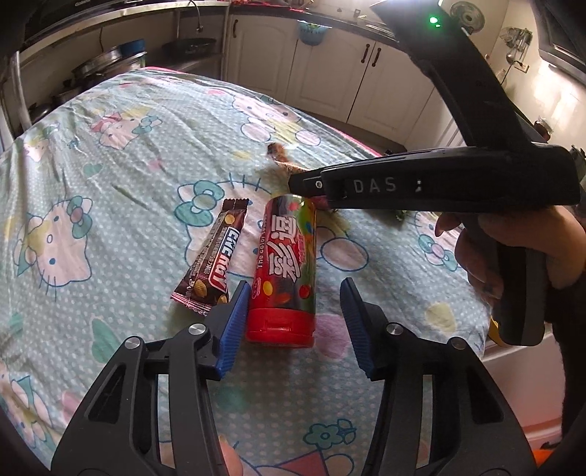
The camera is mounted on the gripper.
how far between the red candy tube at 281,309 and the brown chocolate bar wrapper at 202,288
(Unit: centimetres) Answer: 5
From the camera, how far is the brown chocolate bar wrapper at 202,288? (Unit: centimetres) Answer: 11
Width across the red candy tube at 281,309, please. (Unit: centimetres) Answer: 3
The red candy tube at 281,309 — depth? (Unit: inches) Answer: 4
